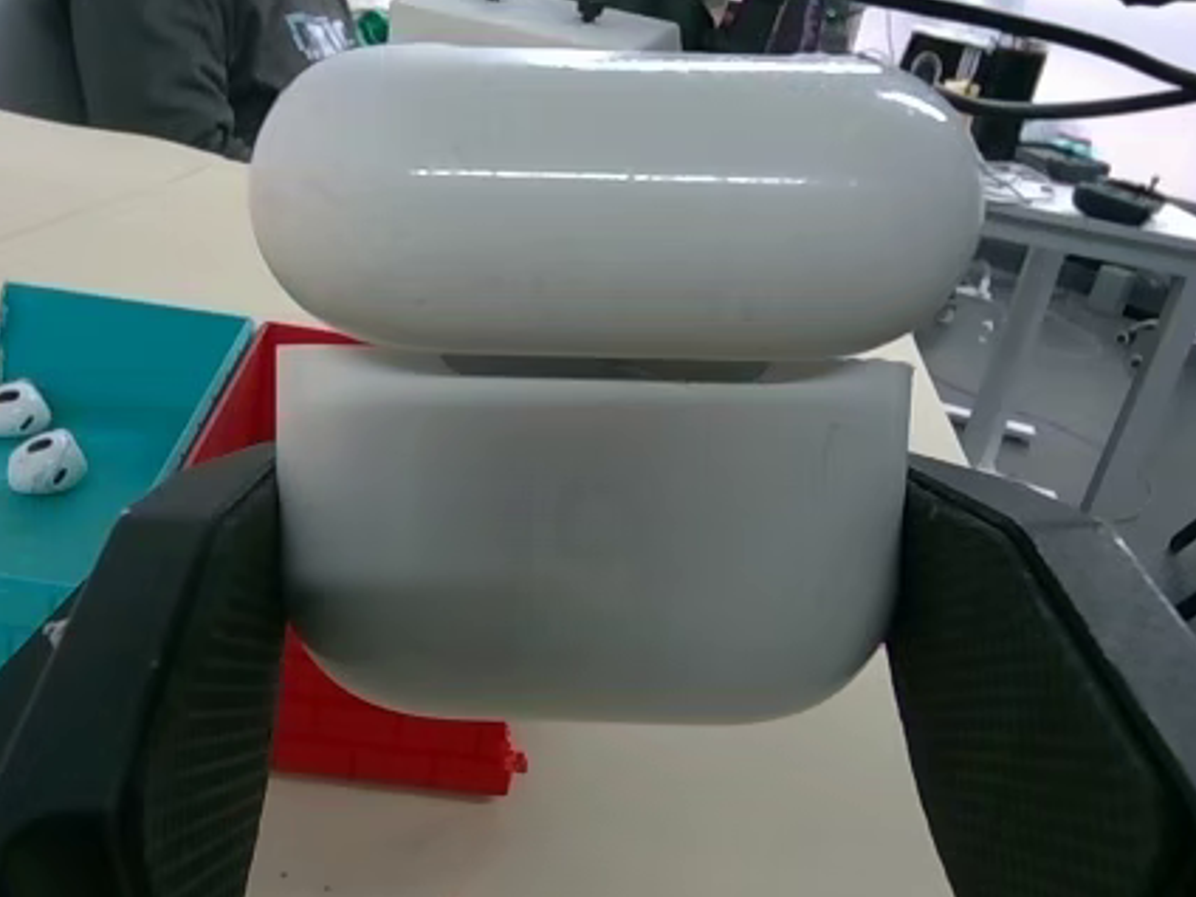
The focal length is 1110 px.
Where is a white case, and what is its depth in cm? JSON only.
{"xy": [596, 382], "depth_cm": 8.2}
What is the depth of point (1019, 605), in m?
0.071
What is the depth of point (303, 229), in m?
0.079
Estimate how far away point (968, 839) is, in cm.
7.6
